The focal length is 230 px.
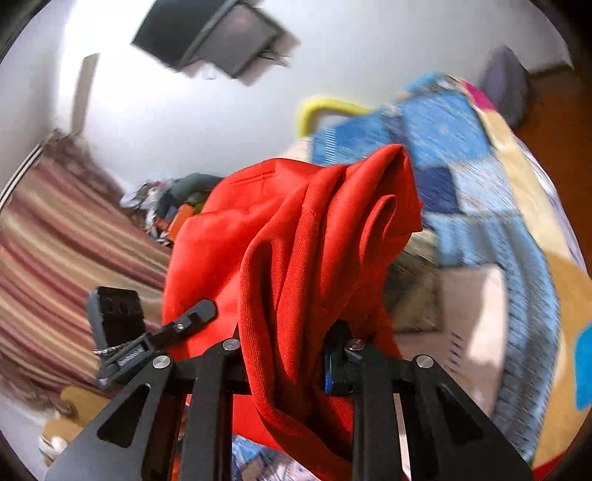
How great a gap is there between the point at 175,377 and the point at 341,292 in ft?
0.23

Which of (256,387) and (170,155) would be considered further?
(170,155)

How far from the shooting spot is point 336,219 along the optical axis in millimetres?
89

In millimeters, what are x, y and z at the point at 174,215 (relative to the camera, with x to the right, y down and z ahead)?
(-780, -200, 1420)

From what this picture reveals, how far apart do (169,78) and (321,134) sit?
1.13 m

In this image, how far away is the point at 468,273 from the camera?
227 mm

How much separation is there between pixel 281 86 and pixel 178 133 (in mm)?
788

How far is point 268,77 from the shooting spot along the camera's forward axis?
3.293 ft

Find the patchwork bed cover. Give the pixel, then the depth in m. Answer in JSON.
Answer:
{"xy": [462, 155], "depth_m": 0.346}

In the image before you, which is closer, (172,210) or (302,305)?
(302,305)

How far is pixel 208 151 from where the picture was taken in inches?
57.57

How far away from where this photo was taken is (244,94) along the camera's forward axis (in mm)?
1098

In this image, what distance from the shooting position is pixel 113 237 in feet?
4.73

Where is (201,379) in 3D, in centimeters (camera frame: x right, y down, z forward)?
(-2.8, 4.3, 6.0)

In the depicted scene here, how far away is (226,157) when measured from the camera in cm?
150.6

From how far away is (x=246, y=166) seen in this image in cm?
156.4

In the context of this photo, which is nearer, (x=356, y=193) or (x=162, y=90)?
(x=356, y=193)

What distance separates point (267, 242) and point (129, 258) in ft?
6.25
